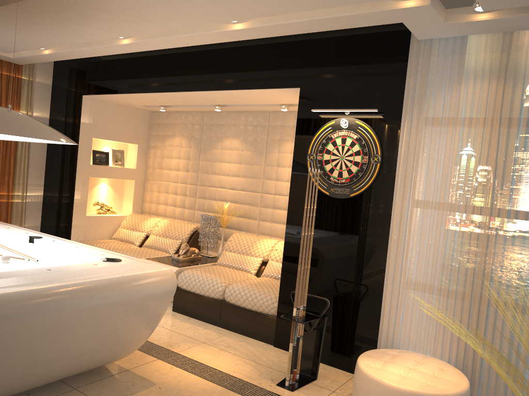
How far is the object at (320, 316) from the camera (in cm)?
349.7
